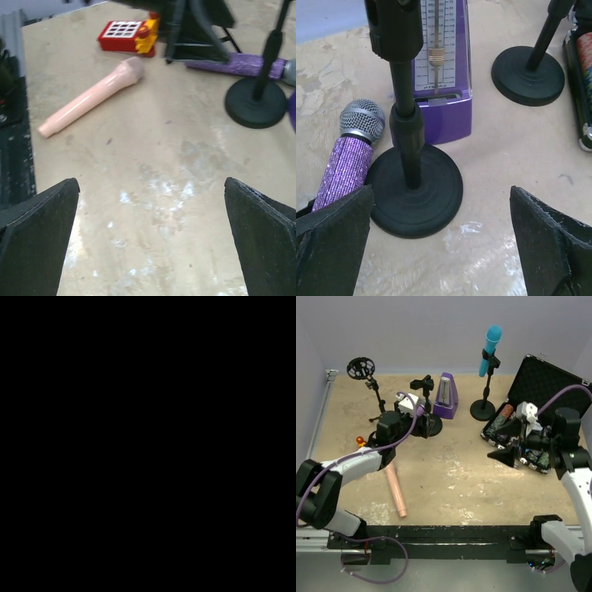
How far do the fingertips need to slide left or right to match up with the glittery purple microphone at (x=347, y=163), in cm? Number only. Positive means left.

10.0

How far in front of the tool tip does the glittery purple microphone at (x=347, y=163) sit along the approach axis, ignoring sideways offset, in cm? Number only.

8.5

